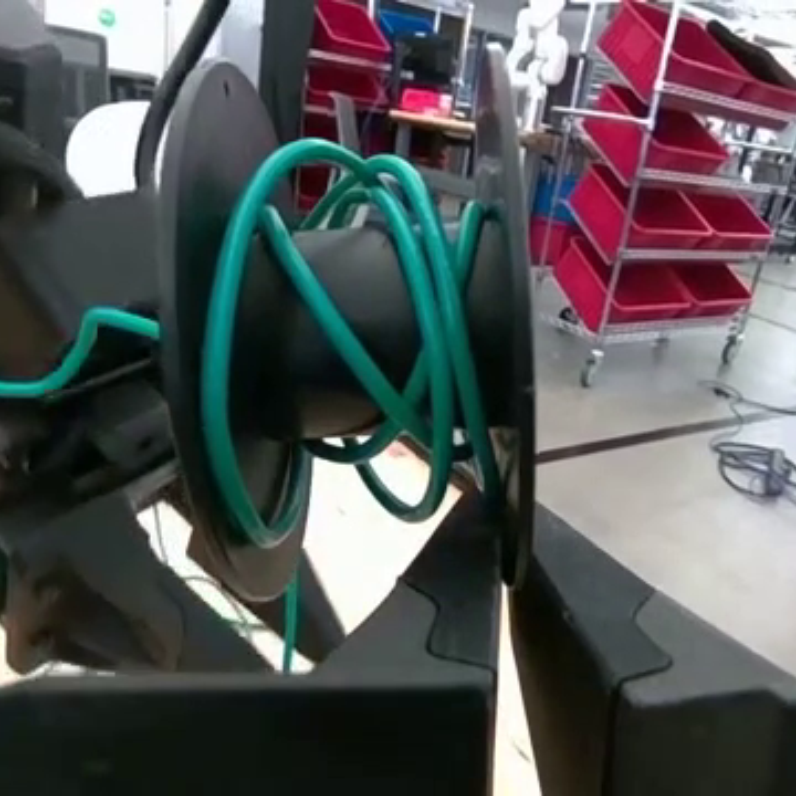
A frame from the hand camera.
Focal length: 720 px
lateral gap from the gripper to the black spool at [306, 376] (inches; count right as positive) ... -1.2
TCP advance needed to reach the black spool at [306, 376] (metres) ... 0.014
